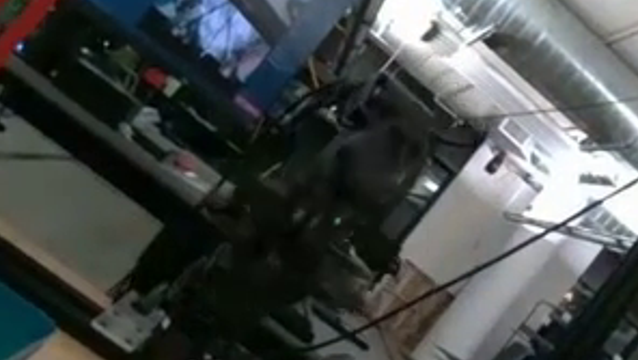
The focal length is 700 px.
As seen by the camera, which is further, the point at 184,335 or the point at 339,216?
the point at 184,335

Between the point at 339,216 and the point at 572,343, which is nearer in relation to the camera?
the point at 339,216

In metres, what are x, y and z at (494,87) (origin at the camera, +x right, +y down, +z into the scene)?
(1.230, -0.647, 4.844)

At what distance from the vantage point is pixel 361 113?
641mm

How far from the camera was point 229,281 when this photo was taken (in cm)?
71.4

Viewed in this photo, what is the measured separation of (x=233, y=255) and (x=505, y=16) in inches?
165.53

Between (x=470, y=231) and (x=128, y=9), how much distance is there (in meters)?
3.860

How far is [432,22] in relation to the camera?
4.855 m

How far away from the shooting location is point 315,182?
0.602 meters

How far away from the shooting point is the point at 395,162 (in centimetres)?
58.0

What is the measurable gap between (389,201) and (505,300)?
160.06 inches

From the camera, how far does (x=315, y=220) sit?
1.954ft

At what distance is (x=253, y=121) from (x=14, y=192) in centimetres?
232.7

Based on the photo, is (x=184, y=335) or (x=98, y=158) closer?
(x=184, y=335)

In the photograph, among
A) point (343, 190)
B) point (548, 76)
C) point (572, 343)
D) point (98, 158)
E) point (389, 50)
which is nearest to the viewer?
point (343, 190)

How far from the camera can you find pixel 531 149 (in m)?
4.776

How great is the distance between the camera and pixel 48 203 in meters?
3.575

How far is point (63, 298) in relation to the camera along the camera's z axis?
770 millimetres

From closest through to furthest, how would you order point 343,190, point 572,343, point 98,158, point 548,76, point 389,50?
point 343,190
point 572,343
point 98,158
point 548,76
point 389,50

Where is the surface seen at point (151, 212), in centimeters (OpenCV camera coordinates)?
(-24.3, 5.1, 108.6)

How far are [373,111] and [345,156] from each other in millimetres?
84

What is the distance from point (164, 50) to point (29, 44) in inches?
8.43

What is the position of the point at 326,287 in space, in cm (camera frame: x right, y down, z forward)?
(0.7, 8.9, 57.8)
